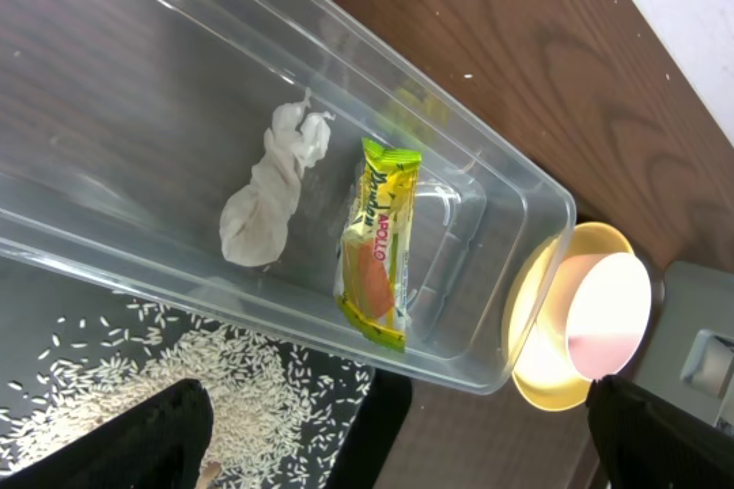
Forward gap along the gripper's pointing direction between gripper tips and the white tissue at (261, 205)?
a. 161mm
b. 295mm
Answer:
a
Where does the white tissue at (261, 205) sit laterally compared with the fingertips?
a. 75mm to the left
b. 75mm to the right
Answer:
a
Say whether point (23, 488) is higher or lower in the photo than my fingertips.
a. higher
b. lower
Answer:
b
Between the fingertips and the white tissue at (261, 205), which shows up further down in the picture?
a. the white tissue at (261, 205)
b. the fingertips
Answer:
b
